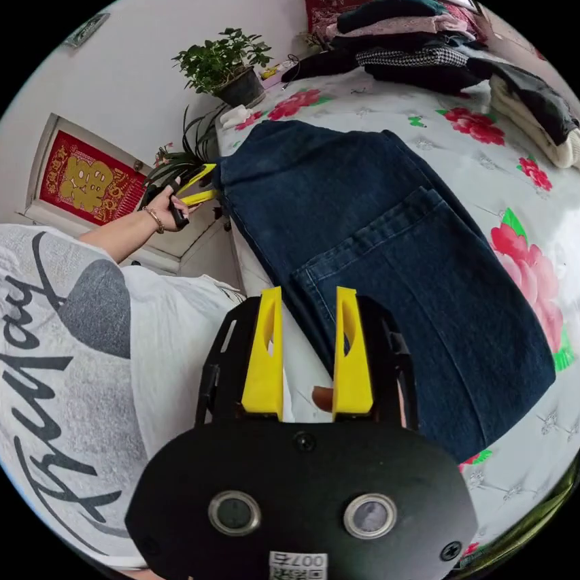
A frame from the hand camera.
Q: Seen from the camera, which is farther off, the point at (385, 230) or the point at (445, 300)?
A) the point at (385, 230)
B) the point at (445, 300)
A: A
Q: How much distance separates the camera from the point at (397, 267)?
A) 18.7 centimeters
B) 11.9 centimeters
A: A
Q: Estimate the distance from the camera to the point at (383, 290).
A) 33.1 centimeters
B) 18.6 centimeters
A: B
Q: I need to know which is nearer the camera, the point at (354, 274) or the point at (327, 213).
A) the point at (327, 213)
B) the point at (354, 274)
A: B
Q: Guess how far the point at (408, 321) is from the lens.
A) 16.8 centimeters
B) 30.8 centimeters
A: A
